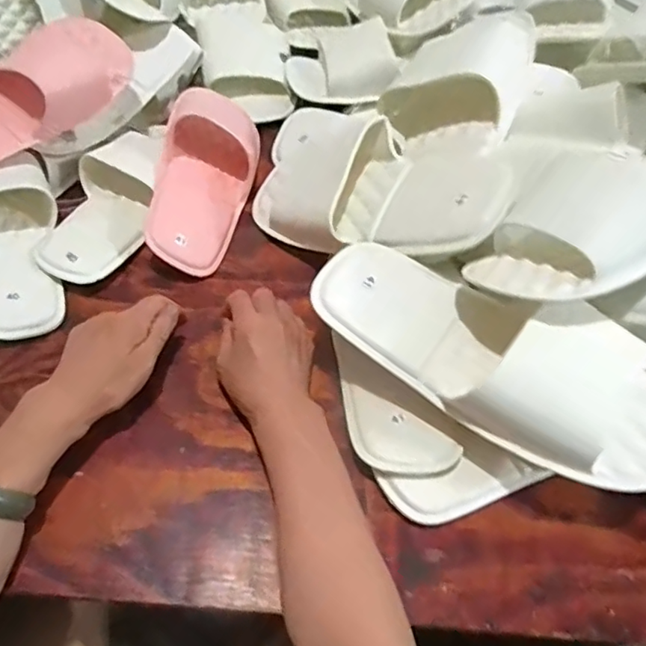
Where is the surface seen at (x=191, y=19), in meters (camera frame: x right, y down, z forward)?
(-0.165, -0.369, 0.712)

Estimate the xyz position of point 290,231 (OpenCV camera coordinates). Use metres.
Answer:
(-0.034, -0.089, 0.569)

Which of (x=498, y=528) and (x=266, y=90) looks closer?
(x=498, y=528)

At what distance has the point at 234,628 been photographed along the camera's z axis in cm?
92.7

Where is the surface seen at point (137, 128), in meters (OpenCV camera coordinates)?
(-0.213, -0.219, 0.643)

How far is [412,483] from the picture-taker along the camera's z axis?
1.372ft

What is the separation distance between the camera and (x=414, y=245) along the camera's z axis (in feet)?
1.525

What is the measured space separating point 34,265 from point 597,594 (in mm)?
528

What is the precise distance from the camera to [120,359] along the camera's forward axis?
41.1cm

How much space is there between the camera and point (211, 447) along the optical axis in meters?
0.438

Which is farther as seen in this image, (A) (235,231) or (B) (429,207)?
(A) (235,231)

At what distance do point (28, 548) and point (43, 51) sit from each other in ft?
1.500

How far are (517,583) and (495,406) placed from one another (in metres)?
0.131

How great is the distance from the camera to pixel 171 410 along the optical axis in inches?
17.79

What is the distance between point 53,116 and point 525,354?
45.0 cm

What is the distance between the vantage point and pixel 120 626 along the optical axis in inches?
36.93

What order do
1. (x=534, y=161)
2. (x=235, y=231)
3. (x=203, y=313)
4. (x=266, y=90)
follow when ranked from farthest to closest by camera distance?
(x=266, y=90), (x=235, y=231), (x=203, y=313), (x=534, y=161)

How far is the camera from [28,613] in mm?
476

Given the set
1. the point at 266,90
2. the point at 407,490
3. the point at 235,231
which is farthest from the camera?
the point at 266,90

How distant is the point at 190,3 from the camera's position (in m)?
0.719

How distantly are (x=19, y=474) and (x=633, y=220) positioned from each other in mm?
443

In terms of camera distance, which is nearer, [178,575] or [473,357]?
[178,575]

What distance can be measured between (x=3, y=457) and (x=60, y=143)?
0.327 metres
